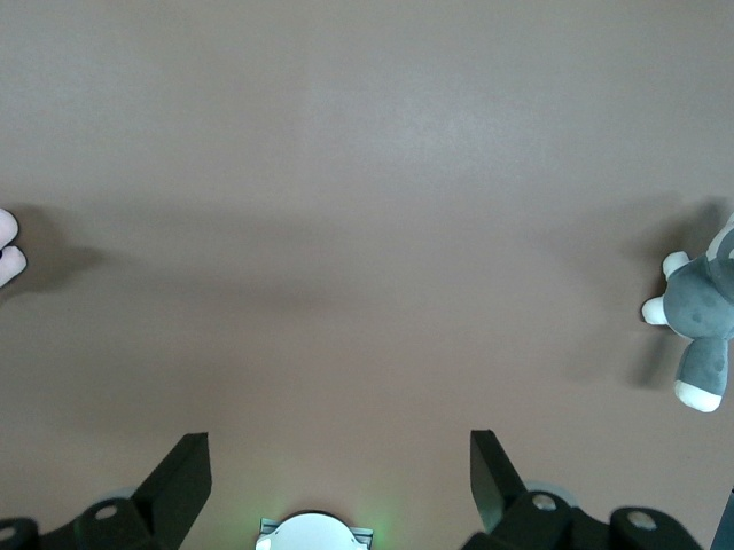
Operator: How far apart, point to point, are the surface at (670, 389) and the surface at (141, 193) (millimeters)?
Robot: 835 millimeters
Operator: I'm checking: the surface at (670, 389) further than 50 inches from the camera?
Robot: no
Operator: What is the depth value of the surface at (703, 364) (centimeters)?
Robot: 57.1 centimeters
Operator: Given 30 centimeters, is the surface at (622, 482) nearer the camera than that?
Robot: no
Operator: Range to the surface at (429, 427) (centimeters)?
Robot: 69.3 centimeters
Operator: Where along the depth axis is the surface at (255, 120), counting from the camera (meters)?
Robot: 0.580 meters
